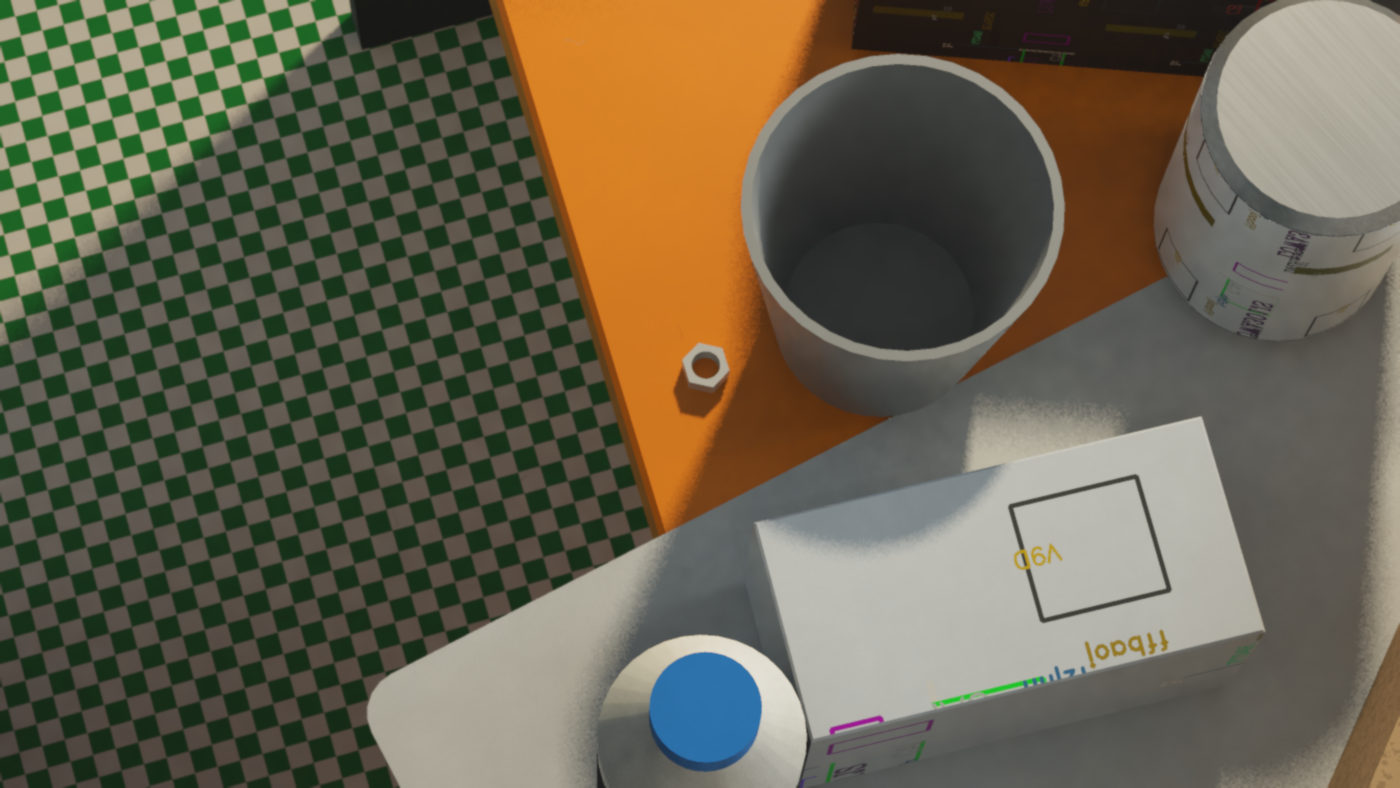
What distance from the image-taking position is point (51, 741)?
1.926 meters

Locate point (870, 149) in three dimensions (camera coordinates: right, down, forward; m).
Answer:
(0.051, -0.073, 1.202)

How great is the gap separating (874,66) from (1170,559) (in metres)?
0.164

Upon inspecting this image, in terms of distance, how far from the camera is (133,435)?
197.0 centimetres

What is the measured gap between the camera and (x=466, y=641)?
121.1 cm

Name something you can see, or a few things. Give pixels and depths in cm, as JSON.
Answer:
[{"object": "can", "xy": [1288, 171], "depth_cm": 114.3}, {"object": "cup", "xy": [898, 227], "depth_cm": 124.7}]

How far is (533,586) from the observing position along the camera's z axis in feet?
6.410

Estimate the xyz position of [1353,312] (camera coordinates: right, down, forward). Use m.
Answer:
(0.201, -0.025, 1.238)

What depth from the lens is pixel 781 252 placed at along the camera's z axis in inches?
47.87

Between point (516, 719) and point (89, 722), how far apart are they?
765 mm

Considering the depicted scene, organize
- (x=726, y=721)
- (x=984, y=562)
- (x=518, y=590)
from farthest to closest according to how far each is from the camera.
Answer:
(x=518, y=590)
(x=984, y=562)
(x=726, y=721)

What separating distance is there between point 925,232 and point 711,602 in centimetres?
13.4

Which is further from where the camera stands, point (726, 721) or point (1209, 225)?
point (1209, 225)

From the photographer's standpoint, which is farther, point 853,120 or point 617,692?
point 853,120

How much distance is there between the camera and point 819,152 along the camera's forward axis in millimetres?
1190

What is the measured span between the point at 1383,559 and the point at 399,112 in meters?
0.893

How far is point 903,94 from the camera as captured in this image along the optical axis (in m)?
1.171

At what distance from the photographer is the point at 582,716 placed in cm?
120.5
